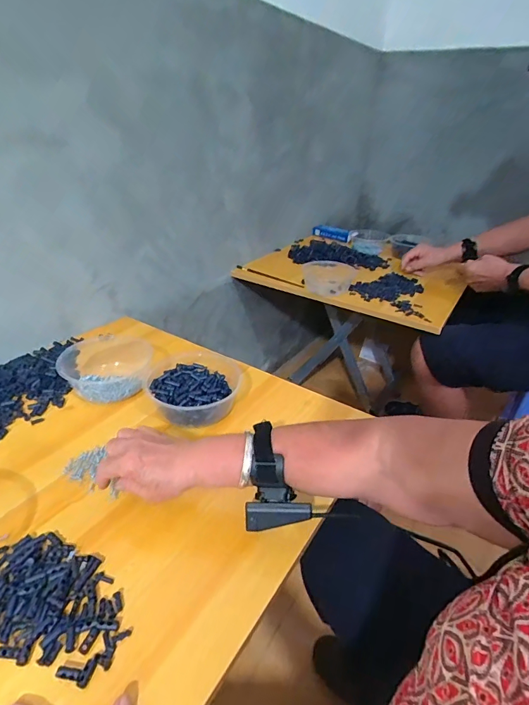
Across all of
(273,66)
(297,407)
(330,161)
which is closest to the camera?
(297,407)

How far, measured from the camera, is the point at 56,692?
304 millimetres

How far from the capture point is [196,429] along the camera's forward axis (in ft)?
1.813

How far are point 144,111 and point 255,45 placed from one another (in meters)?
0.405

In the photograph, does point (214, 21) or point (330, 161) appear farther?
point (330, 161)

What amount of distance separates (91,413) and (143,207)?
423 millimetres

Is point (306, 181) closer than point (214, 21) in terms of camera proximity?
No

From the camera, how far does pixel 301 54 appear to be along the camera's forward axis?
95.2 cm

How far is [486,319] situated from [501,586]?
0.710m

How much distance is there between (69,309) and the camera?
716mm

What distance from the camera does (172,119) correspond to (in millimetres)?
738

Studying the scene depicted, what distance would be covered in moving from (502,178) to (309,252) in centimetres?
65.7

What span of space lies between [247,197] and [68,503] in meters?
0.942

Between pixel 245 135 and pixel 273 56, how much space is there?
220mm

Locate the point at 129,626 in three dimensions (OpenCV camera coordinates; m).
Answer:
(-0.118, 0.240, 0.347)

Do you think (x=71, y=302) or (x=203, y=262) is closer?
(x=71, y=302)

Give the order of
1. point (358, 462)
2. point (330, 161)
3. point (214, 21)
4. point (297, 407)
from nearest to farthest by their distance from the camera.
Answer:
point (358, 462) → point (297, 407) → point (214, 21) → point (330, 161)

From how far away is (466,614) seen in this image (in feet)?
0.813

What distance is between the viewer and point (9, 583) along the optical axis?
0.363 m

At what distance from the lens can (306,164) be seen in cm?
122.0

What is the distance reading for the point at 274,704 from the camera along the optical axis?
655 mm

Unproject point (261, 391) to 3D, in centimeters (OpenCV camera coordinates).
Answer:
(-0.5, 6.2, 63.1)

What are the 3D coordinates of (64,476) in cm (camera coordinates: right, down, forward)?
(-24.2, 14.9, 47.6)
